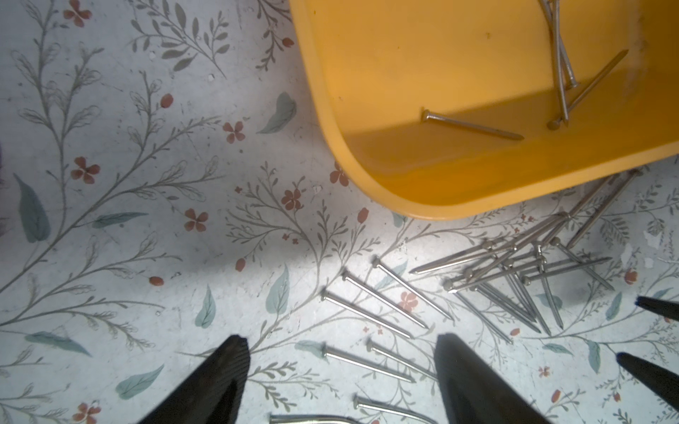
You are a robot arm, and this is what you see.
Question: Left or right of the gripper: the shallow mustard-yellow plastic storage box at (458,58)?
Answer: right

Question: Would a 6cm advance of the TCP along its approach vector fall short of the shallow mustard-yellow plastic storage box at (458,58)?
Answer: yep

